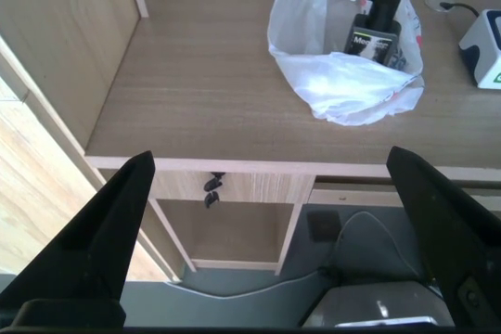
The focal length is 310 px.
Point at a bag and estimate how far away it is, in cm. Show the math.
Position in the image: (355, 91)
Opposite edges: (276, 62), (421, 62)
Apparent span = 421 - 276 = 145 px
True span ≈ 19.5 cm
Distance from the camera = focal length × true span / apparent span = 310 × 19.5 / 145 = 41.7 cm
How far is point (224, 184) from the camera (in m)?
0.462
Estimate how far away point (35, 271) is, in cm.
7.5
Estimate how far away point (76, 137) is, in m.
0.379
